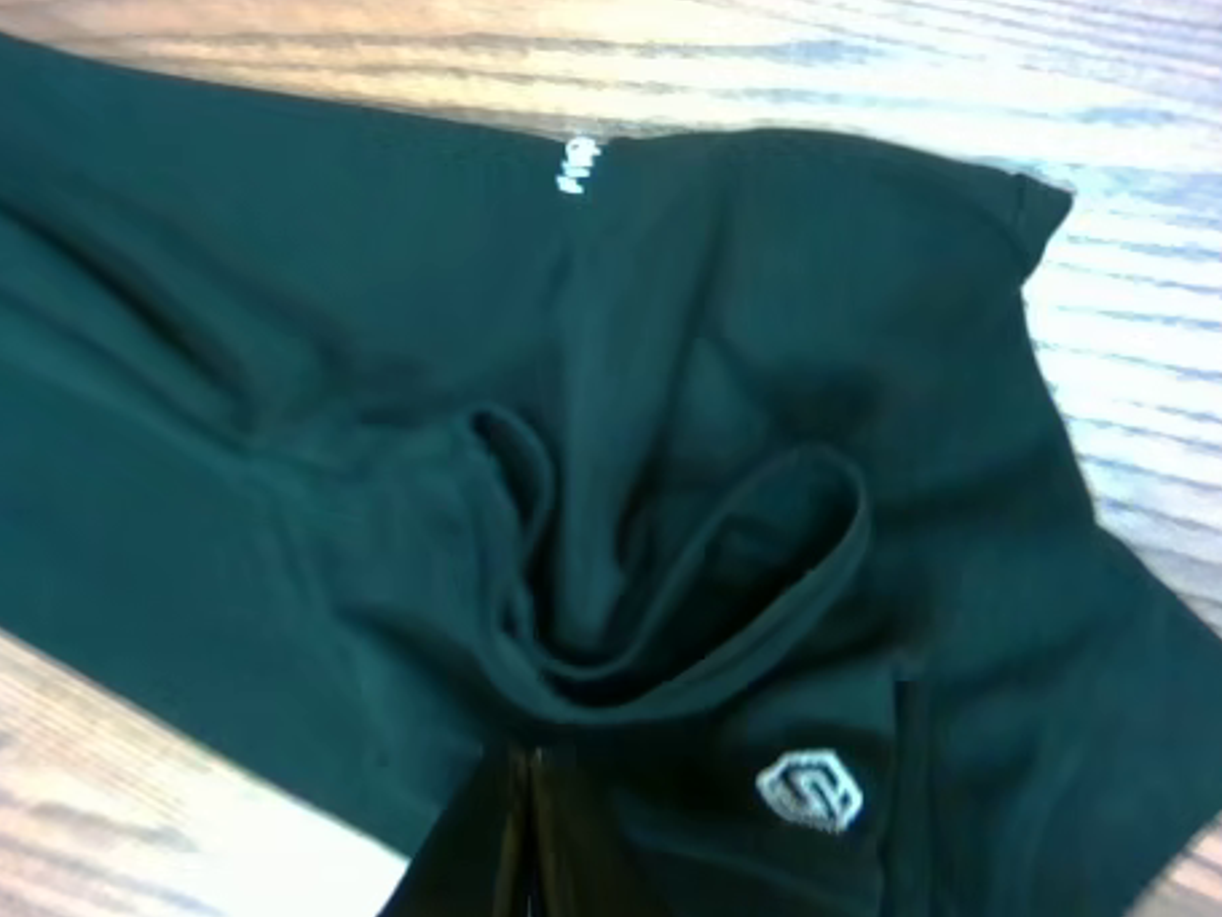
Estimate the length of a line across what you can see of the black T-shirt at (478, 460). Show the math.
True size: about 19.8 cm
Opposite edges: (427, 826), (523, 138)
Size in pixels = sqrt((523 - 427)^2 + (826 - 138)^2) = 695 px
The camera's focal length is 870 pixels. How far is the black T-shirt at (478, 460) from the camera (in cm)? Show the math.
Distance = focal length * true size / size in pixels = 870 * 19.8 / 695 = 24.8 cm
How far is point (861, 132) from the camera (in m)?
0.220
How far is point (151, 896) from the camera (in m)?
0.285
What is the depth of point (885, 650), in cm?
20.8
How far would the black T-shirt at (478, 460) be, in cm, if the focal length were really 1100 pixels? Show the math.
Distance = focal length * true size / size in pixels = 1100 * 19.8 / 695 = 31.3 cm
